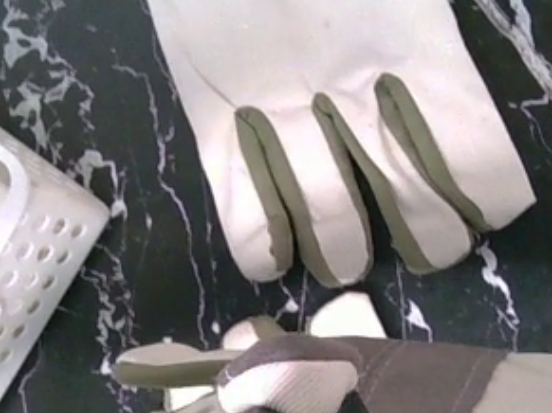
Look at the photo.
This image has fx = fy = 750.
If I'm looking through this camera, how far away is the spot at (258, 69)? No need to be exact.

0.36 m.

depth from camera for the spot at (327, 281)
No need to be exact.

0.33 m.

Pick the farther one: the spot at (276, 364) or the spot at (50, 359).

The spot at (50, 359).

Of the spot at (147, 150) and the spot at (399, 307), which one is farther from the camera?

The spot at (147, 150).

